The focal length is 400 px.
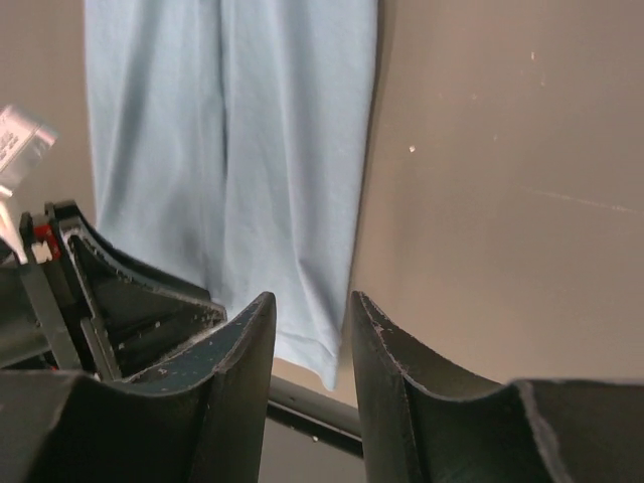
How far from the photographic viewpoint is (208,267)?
0.322 meters

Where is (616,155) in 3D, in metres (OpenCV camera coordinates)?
(0.157, -0.048, 0.207)

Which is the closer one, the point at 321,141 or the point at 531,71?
the point at 531,71

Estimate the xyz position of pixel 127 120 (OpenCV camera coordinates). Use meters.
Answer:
(-0.160, -0.102, 0.321)

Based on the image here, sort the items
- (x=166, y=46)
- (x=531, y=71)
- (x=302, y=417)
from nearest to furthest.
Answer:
(x=531, y=71) → (x=166, y=46) → (x=302, y=417)

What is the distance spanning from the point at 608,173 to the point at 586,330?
9.1 centimetres

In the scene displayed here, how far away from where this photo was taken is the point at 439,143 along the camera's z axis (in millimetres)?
239

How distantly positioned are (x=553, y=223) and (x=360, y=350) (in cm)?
17.1

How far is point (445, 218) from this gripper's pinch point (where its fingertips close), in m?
0.132

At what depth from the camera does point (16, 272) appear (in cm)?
20.0

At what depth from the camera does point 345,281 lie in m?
0.279

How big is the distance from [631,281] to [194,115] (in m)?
0.301

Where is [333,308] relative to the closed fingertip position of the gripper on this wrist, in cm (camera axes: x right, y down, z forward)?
(1.2, 2.6, 13.9)

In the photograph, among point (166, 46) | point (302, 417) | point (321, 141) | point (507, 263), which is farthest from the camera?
point (302, 417)

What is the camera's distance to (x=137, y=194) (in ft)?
1.099

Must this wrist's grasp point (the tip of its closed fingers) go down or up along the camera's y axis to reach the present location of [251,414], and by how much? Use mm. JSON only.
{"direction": "down", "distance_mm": 20}

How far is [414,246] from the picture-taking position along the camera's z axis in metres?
0.257

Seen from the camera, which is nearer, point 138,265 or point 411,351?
point 411,351

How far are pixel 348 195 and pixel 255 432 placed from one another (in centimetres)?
18.6

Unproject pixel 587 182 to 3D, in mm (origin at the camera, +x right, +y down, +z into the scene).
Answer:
(146, -34, 215)

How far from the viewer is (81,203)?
0.364 m

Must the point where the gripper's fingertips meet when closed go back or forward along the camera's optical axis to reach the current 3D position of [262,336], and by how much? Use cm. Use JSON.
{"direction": "back", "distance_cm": 4.1}

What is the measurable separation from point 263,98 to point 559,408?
26.7 cm

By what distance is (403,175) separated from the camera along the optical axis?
0.251 metres

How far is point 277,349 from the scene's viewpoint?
0.310 m

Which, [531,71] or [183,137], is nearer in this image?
[531,71]

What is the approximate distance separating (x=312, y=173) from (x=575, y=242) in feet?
0.541
